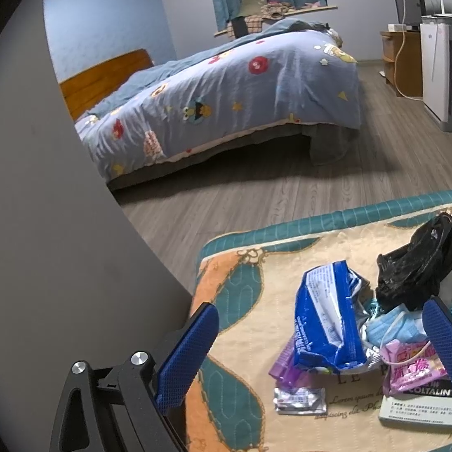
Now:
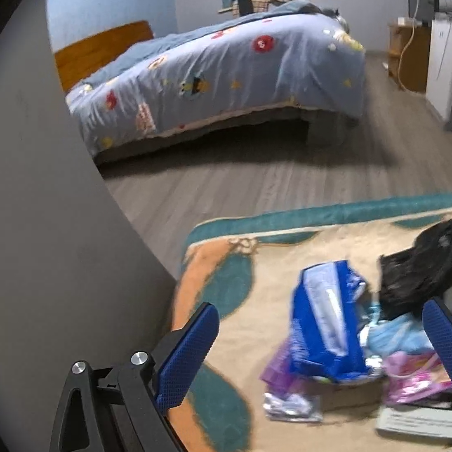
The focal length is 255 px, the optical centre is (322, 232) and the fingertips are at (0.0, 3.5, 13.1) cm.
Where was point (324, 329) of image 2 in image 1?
[326, 325]
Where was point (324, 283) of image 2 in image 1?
[324, 282]
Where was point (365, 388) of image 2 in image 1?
[367, 379]
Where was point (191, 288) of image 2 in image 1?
[205, 298]
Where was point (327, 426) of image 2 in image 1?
[333, 418]
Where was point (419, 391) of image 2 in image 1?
[418, 378]
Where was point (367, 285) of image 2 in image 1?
[365, 282]
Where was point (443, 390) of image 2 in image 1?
[442, 377]
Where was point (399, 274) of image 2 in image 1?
[395, 270]
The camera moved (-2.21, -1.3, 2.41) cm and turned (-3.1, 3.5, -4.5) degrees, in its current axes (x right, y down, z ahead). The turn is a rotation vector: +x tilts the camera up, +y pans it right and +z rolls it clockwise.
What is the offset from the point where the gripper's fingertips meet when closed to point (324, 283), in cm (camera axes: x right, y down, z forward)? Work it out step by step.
Match in image 1: (324, 282)
Lens distortion: small
Without the rotation = (324, 282) rotated by (3.1, -3.5, 4.5) degrees = (305, 267)
Shift in x = 305 - 324 = -19 px
Pixels from centre = 305 - 322 = -17 px
Depth = (focal length × move right - pixels from centre × move ahead) / shift = (255 × (-2.21) - (-17) × 2.41) / (-19) = (-563.55 - (-40.97)) / (-19) = -522.58 / (-19) = 27.5 cm
Right of the camera = (x - centre x) × depth / focal length = (324 - 322) × 27.5 / 255 = 0.2 cm
Down from the camera = (y - centre y) × depth / focal length = (283 - 232) × 27.5 / 255 = 5.5 cm
From the fingertips = (right, down, depth) - fingertips = (0.2, 5.5, 27.5) - (0.0, 3.5, 13.1) = (0.2, 2.0, 14.4) cm
Would the fingertips close on that exact spot? no
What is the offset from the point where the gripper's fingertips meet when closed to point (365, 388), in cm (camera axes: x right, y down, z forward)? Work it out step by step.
Match in image 1: (367, 379)
Lens distortion: too large to triangulate
Estimated depth ≈ 23.4 cm
Right of the camera ≈ 4.7 cm
Down from the camera ≈ 16.8 cm
From the fingertips = (right, down, depth) - fingertips = (4.7, 16.8, 23.4) - (0.0, 3.5, 13.1) = (4.7, 13.3, 10.3) cm
Would the fingertips close on that exact spot? no
